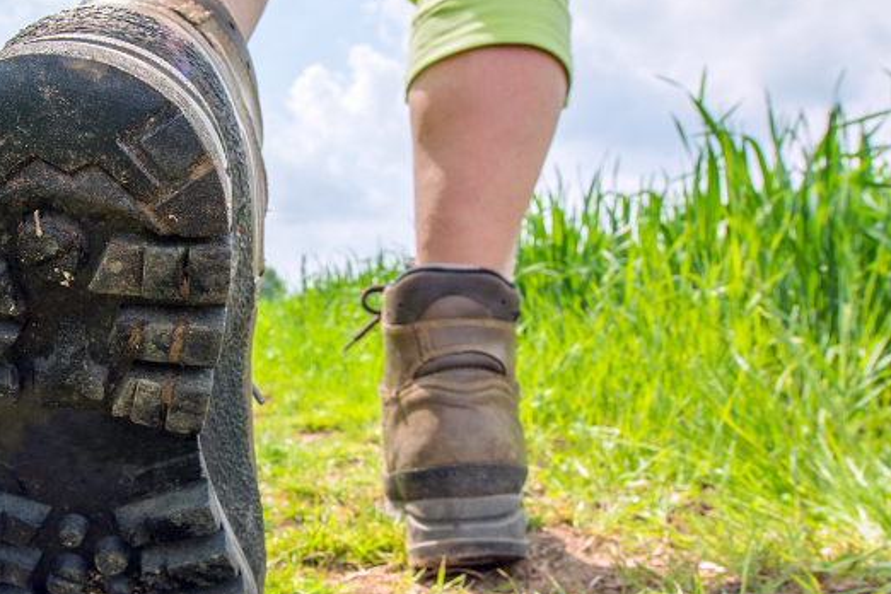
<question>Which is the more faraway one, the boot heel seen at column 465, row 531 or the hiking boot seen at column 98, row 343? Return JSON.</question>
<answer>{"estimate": "boot heel"}</answer>
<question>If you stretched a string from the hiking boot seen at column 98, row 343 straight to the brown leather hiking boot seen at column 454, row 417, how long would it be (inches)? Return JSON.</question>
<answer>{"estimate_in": 12.8}</answer>
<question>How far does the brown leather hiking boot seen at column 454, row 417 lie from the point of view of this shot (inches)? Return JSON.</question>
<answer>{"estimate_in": 27.3}</answer>
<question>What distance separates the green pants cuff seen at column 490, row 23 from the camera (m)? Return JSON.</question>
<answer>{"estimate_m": 0.693}</answer>
